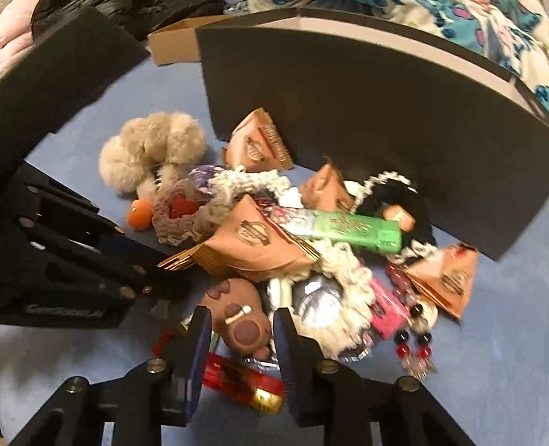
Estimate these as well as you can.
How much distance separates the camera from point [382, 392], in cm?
It's roughly 6.8 cm from the lens.
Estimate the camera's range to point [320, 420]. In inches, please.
Roughly 2.4 in.
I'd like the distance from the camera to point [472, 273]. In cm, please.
Approximately 12.7 cm.
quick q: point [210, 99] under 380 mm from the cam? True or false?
true
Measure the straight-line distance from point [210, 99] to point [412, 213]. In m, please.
0.155 m or so.
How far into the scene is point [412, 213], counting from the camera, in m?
I'd estimate 0.143 m.
